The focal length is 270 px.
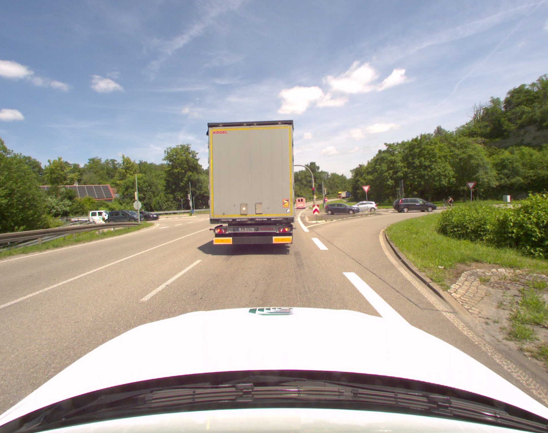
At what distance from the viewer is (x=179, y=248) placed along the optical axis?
992 cm

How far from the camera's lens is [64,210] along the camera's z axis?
1925 inches

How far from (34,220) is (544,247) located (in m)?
26.7

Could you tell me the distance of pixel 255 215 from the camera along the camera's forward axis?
8.11 m

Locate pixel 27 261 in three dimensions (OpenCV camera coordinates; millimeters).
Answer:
(-7412, 1318, 8043)

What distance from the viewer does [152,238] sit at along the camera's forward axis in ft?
43.6

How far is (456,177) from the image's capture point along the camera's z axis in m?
53.2

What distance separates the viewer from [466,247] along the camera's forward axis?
6.39m

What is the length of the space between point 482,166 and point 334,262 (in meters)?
54.7

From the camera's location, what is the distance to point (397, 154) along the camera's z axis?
52.1m

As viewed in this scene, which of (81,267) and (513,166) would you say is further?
(513,166)

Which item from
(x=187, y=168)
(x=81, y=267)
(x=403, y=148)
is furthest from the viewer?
(x=187, y=168)

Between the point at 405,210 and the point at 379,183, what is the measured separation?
73.9 ft

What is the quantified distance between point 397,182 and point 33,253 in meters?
56.0

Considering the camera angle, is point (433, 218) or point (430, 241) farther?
point (433, 218)

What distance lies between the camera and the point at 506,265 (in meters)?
5.58

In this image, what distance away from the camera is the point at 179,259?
7.91 m

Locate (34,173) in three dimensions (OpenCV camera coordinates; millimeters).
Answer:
(-15805, -2821, 17401)

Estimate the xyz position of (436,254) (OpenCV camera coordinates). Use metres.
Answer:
(3.79, 0.88, 6.55)

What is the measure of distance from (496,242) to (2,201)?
22.3 meters

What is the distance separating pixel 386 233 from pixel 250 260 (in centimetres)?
721

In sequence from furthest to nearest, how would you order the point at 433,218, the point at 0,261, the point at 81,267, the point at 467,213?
1. the point at 433,218
2. the point at 467,213
3. the point at 0,261
4. the point at 81,267

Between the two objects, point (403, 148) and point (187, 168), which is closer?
point (403, 148)
